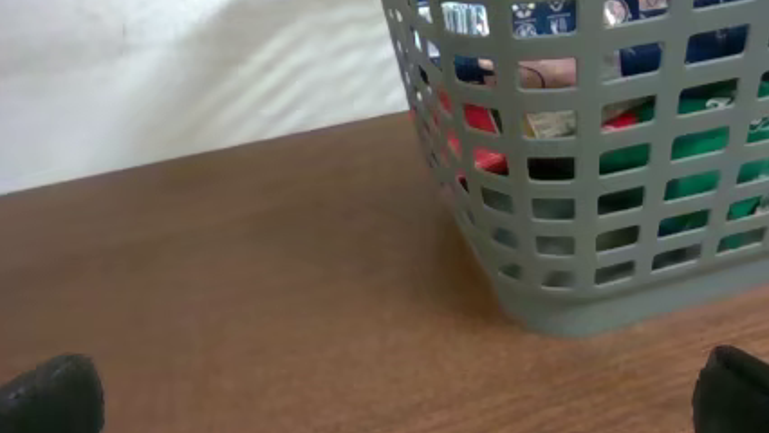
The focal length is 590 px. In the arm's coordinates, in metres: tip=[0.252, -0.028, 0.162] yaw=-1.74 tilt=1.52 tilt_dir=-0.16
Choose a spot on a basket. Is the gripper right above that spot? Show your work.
Basket: pixel (686, 18)
Going straight down, the gripper lands: below the image
Error right in the image: about 0.103 m
Error up in the image: about 0.153 m
Image right, in the arm's axes = (cos(yaw), sin(yaw)) = (cos(-1.74), sin(-1.74)) = (-0.168, -0.986)
Image up, in the arm's axes = (-sin(yaw), cos(yaw)) = (0.986, -0.168)
Move = error right * image right + error up * image up = 0.103 * (-0.168, -0.986) + 0.153 * (0.986, -0.168) = (0.134, -0.127) m
New position = tip + move = (0.252, -0.028) + (0.134, -0.127) = (0.386, -0.155) m
Distance to move = sqrt(0.134^2 + (-0.127)^2) = 0.185 m
Lined up (within 0.02 m)? 0.185 >= 0.02, so no
